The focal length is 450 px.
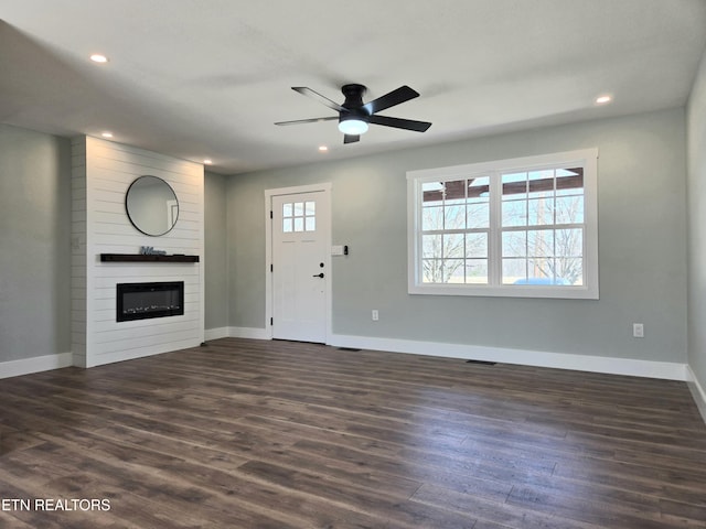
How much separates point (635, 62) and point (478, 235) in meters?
2.34

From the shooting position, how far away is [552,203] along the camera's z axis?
4.79 m

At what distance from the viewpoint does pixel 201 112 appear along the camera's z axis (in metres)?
4.24

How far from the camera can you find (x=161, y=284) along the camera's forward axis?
571 cm

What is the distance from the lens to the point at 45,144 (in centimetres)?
489

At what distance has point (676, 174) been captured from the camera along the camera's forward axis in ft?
13.7

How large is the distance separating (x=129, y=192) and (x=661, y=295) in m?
5.84

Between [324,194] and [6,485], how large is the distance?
15.5 ft

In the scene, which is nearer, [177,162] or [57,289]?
[57,289]

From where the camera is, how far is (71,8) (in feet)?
8.30

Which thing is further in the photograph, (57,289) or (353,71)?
(57,289)

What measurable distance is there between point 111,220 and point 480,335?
4458 millimetres

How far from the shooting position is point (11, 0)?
2441mm

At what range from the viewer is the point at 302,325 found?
641 centimetres

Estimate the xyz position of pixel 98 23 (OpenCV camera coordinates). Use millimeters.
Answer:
(-1535, -1455, 2691)

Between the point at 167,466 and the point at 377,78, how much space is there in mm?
2997

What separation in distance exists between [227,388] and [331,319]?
2.33m

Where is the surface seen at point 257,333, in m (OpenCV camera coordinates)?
(-1.45, 1.05, 6.78)

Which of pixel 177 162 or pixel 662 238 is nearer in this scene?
pixel 662 238

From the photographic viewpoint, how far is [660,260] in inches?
168

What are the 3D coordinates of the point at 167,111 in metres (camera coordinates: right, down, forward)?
(-1.75, -1.44, 4.20)

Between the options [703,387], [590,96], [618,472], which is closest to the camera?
[618,472]

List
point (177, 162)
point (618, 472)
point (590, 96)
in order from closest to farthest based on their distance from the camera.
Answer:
point (618, 472) < point (590, 96) < point (177, 162)
